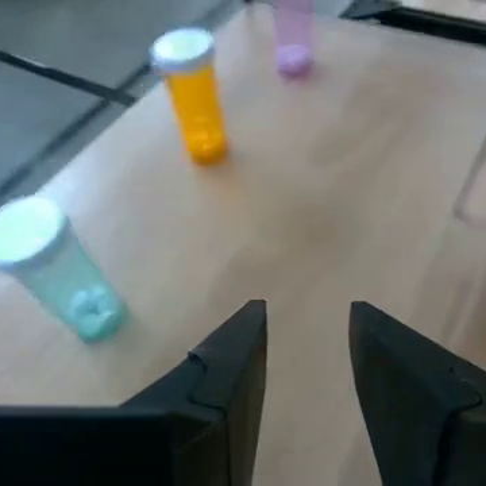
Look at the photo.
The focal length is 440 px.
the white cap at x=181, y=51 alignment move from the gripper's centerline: Left by 51 millimetres and up by 70 millimetres
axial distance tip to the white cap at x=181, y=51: 108 millimetres
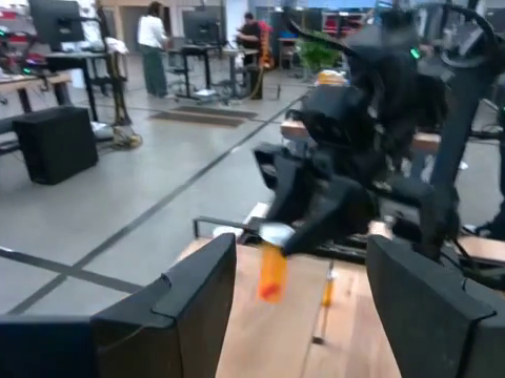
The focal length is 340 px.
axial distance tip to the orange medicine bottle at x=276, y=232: 140 millimetres
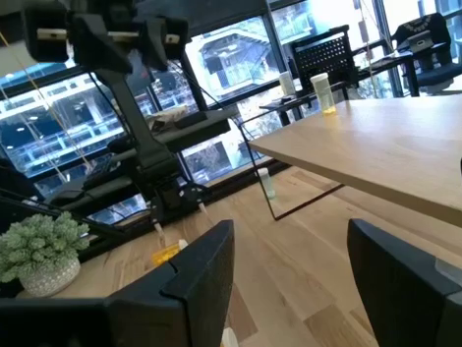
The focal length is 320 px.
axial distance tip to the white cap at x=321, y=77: 408 millimetres
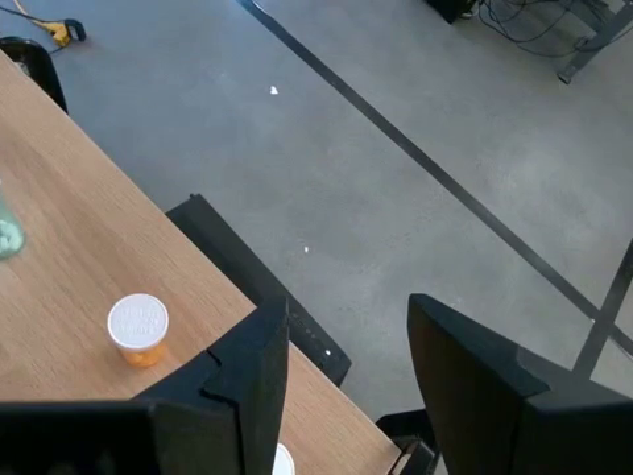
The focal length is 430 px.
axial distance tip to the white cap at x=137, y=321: 75 millimetres
